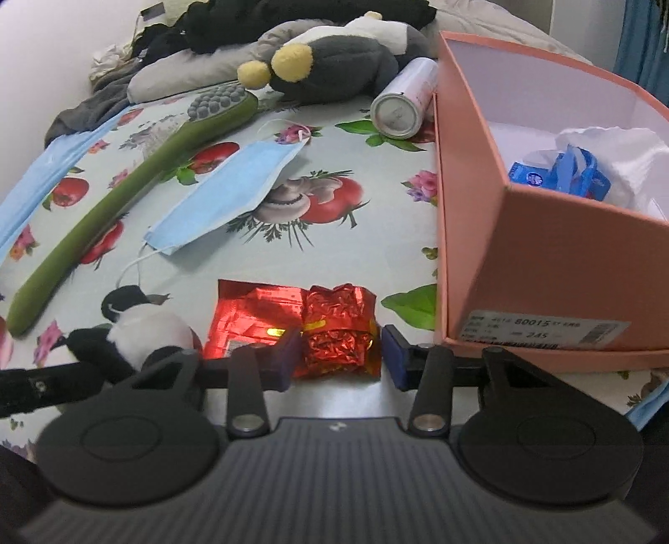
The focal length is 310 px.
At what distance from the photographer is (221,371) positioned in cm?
9.1

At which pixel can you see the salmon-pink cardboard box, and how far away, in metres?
(544, 260), 0.087 metres

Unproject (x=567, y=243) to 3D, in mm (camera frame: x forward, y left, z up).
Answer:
(79, -72, 5)

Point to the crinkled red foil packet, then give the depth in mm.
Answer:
[335,335], 156 mm

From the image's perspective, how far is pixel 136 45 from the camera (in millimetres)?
1187

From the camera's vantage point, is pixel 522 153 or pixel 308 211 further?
pixel 522 153

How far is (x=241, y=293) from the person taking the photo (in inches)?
7.18

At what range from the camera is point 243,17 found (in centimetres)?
53.2

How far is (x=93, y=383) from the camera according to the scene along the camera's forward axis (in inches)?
4.46

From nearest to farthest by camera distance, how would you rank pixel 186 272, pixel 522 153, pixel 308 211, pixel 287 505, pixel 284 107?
pixel 287 505, pixel 186 272, pixel 308 211, pixel 522 153, pixel 284 107

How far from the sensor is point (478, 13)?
74.0cm

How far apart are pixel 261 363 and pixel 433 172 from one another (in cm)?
25.0

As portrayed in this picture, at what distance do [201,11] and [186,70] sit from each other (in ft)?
0.52

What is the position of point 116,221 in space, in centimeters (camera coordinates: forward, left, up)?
(28.3, 25.0, 4.3)

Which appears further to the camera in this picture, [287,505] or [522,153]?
[522,153]

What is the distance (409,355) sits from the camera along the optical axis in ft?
0.36

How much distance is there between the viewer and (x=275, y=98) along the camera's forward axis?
1.453 feet

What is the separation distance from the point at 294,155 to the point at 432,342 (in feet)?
0.80

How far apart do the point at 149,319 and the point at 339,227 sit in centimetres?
15.5
